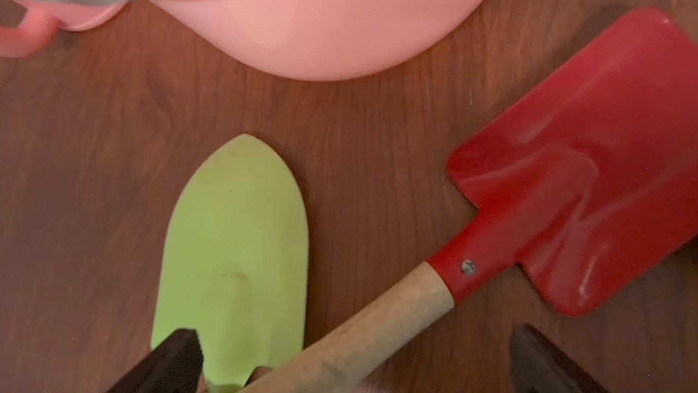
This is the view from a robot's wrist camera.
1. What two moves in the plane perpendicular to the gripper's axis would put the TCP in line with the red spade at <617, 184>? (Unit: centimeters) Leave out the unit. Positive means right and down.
[+8.8, -2.9]
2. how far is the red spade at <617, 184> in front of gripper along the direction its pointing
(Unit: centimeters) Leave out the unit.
3.7
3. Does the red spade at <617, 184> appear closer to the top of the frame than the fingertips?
yes
